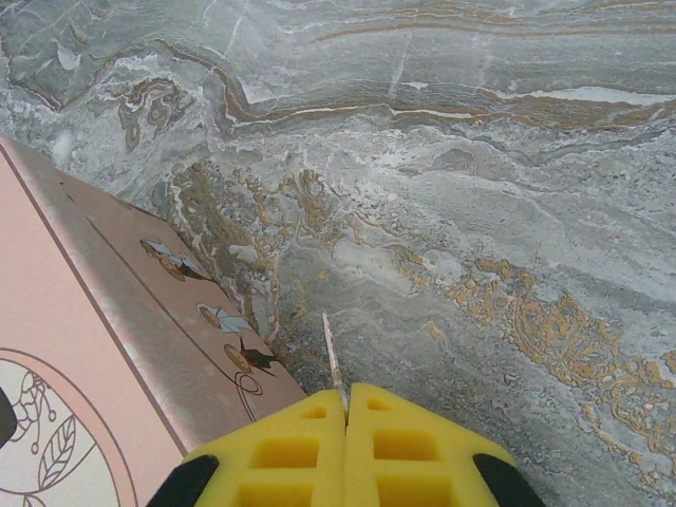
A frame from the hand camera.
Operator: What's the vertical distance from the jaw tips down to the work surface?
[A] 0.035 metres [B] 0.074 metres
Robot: B
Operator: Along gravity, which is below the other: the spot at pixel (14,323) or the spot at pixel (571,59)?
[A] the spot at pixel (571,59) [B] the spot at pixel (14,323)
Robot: A
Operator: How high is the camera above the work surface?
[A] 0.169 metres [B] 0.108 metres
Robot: A
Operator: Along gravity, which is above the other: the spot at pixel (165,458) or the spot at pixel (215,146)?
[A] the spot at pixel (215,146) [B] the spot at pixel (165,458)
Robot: B
